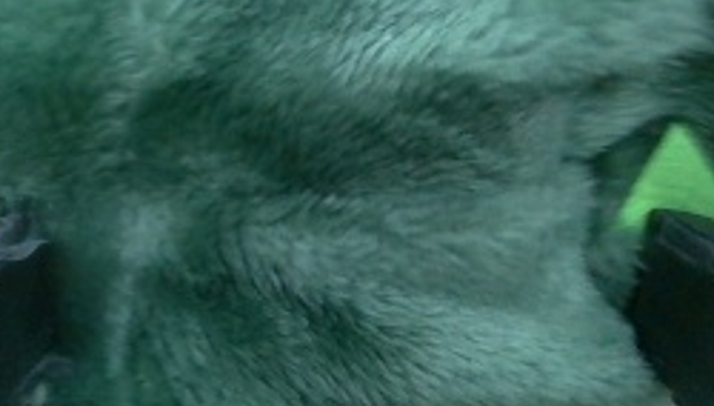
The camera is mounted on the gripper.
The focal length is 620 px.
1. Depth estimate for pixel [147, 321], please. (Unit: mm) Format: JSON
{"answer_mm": 87}
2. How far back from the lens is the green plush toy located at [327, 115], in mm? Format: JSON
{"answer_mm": 81}
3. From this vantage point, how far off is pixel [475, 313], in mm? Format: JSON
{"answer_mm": 87}
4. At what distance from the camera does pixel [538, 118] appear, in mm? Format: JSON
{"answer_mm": 86}
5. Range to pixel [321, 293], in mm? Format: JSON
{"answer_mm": 84}
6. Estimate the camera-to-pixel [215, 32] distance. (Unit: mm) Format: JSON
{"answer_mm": 80}
